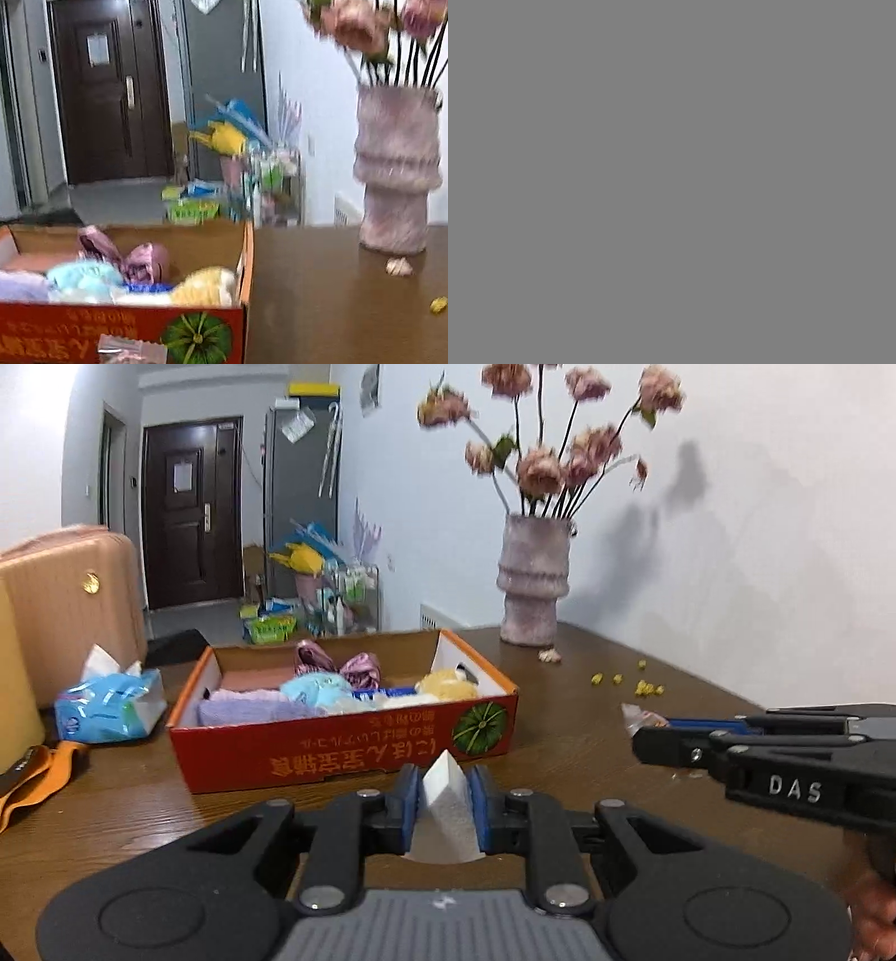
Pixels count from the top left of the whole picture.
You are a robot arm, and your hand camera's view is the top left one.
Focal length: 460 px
### I'd like to know which is nearer the camera: pixel 256,166 or pixel 392,112.
pixel 392,112

### How far away does pixel 73,70 sit from the point where this was shot?
4.82 meters

### I want to know how far pixel 445,266 is from the camera.
0.60 meters

### Does pixel 189,13 fall at a range of less than 1.8 meters from the camera?
no

### Of pixel 24,190 and pixel 425,122, which sits deeper in the scene?
pixel 24,190

### Kindly provide the distance between pixel 425,122 and pixel 73,70.
4.76 meters

